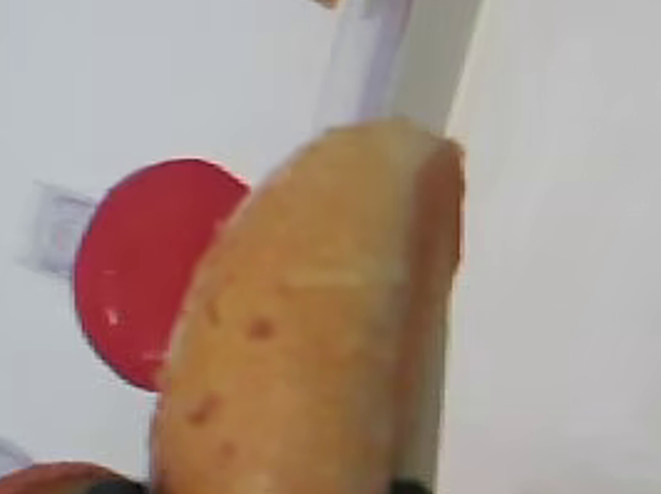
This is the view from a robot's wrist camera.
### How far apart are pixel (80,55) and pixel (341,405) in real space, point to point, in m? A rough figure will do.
0.47m

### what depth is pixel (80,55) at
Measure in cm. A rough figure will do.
55cm

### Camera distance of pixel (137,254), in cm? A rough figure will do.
39cm

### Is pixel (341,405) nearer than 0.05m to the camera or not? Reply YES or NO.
NO

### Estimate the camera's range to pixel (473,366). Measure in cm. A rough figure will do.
39cm

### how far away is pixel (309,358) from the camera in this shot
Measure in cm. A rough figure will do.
10cm

